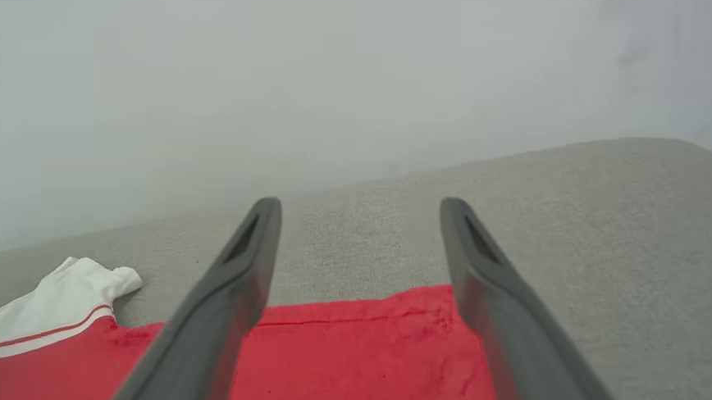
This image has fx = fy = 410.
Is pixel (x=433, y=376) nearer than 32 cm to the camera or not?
yes
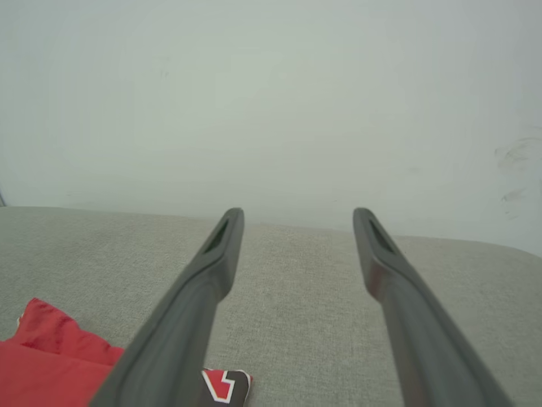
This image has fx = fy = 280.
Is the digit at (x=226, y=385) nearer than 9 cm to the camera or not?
no
